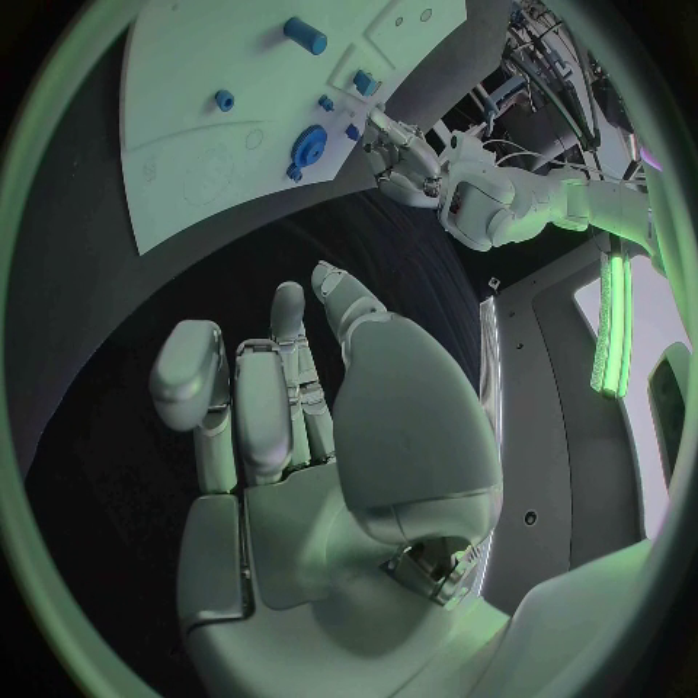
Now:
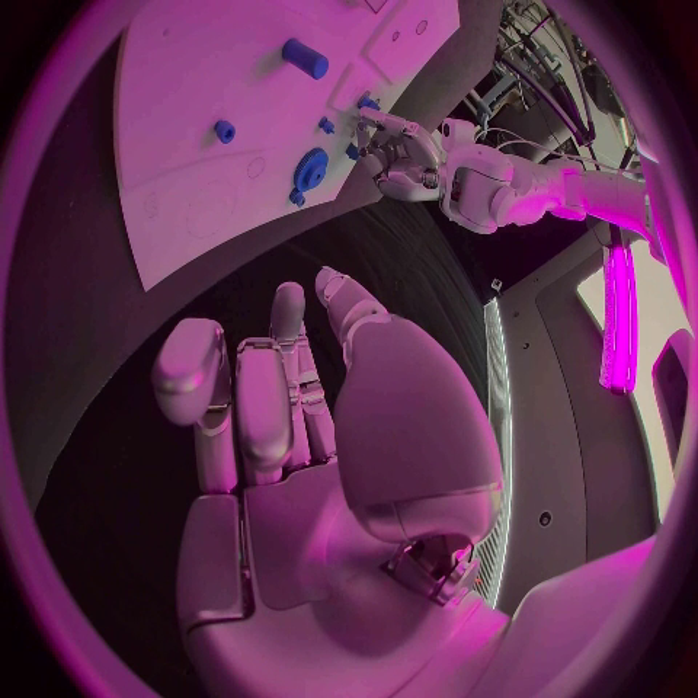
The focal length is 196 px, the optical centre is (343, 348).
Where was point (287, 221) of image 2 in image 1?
[284, 196]
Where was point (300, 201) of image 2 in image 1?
[297, 177]
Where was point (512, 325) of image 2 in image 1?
[507, 324]
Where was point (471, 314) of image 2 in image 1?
[467, 311]
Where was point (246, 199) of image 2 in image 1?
[243, 170]
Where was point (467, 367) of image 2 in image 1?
[462, 363]
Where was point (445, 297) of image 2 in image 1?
[442, 290]
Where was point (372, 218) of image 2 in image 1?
[371, 204]
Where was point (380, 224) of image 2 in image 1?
[380, 212]
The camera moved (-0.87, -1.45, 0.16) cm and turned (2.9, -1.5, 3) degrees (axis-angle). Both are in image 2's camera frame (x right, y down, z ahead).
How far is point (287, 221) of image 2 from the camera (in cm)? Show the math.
Match in image 1: (284, 196)
Lens distortion: too large to triangulate
Depth ≈ 33.7 cm
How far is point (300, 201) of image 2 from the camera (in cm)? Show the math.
Match in image 1: (297, 177)
Lens distortion: too large to triangulate
Depth ≈ 26.7 cm
